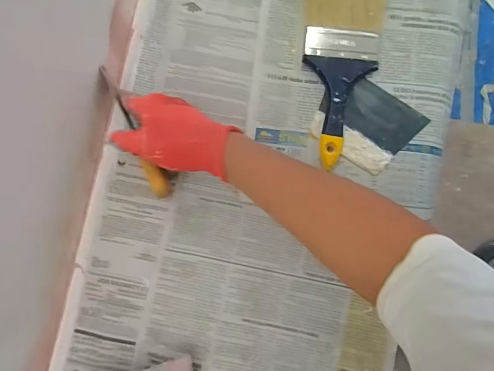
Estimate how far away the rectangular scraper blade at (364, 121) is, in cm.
47.2
